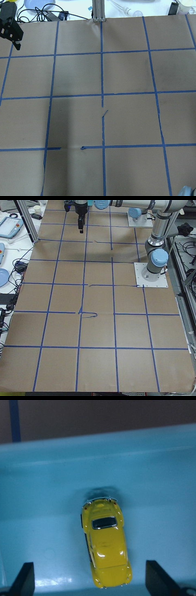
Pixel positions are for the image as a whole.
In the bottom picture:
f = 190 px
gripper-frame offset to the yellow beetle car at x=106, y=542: 2.1 centimeters to the right, 0.9 centimeters up, 4.0 centimeters forward
